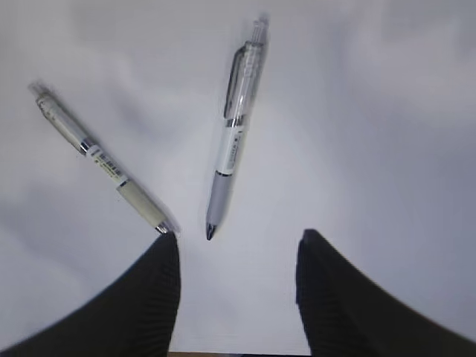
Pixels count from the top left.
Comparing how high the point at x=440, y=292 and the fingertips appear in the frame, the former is lower.
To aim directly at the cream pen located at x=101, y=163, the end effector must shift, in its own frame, down.
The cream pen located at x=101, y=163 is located 0.17 meters from the end effector's fingertips.
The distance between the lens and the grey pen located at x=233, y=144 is 0.23 meters.
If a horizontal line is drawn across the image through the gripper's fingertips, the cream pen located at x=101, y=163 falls above it.
